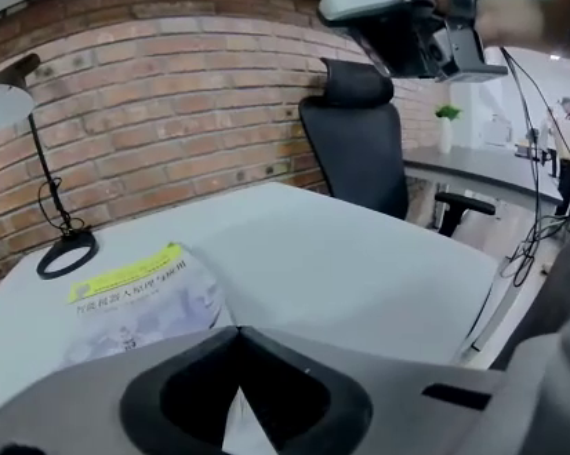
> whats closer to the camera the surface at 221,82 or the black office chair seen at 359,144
the surface at 221,82
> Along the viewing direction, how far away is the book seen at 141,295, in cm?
around 19.9 cm
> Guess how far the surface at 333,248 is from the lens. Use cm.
around 30.8 cm
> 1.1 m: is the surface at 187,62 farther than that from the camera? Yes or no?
no
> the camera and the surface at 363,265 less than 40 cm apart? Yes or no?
yes
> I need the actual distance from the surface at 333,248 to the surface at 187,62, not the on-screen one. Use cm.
around 60.5 cm
